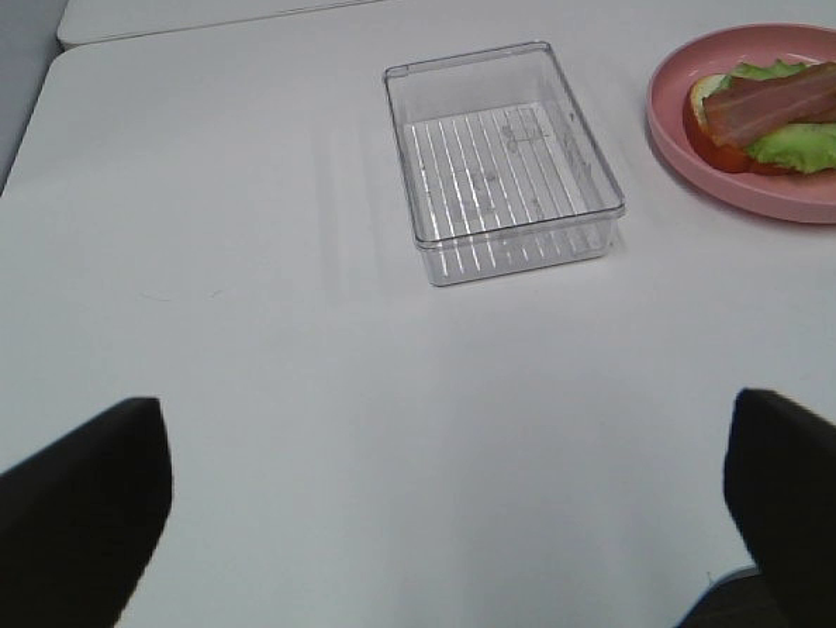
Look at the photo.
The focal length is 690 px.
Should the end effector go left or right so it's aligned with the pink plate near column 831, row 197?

right

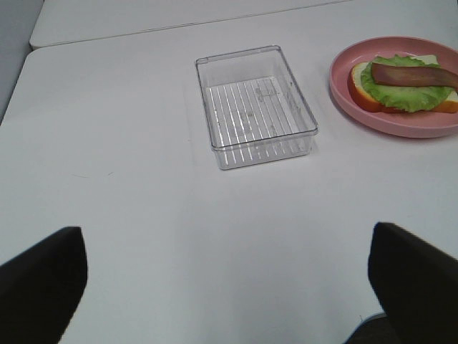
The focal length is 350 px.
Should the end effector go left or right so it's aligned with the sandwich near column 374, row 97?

right

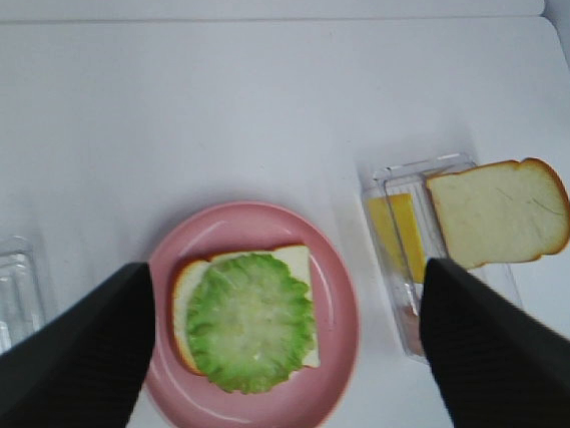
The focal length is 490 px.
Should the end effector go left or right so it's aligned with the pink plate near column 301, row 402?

right

